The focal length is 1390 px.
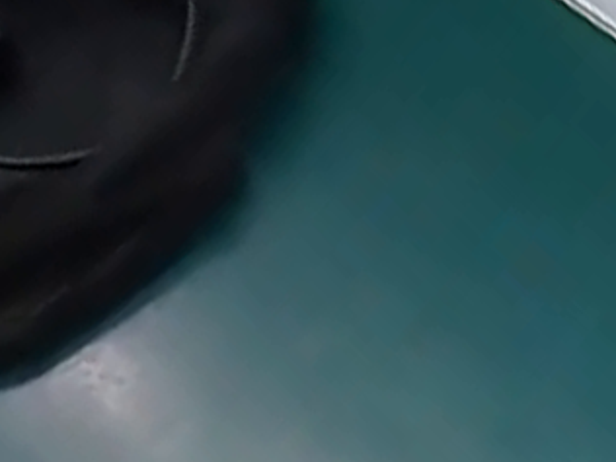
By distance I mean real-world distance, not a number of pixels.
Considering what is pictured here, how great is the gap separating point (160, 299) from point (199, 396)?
30 millimetres

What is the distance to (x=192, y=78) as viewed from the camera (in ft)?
1.276

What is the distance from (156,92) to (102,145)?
0.85 inches

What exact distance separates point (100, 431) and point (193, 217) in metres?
0.063

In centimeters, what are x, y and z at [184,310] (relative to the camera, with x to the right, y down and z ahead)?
(-3.3, 2.2, 37.7)

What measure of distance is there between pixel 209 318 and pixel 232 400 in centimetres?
2.4

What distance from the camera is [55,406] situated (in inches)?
14.45

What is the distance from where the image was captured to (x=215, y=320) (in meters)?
0.375

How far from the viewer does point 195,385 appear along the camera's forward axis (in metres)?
0.368

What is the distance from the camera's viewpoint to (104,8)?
413 mm

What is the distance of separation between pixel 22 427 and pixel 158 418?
0.036 metres

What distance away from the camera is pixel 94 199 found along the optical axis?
37.2cm

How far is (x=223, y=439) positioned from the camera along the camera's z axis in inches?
14.31

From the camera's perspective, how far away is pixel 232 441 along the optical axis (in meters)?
0.363

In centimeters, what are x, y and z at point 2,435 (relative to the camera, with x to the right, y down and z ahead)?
(-7.9, 5.3, 36.6)

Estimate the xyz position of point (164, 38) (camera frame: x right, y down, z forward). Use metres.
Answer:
(-0.041, -0.055, 0.400)

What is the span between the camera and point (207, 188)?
1.256 ft
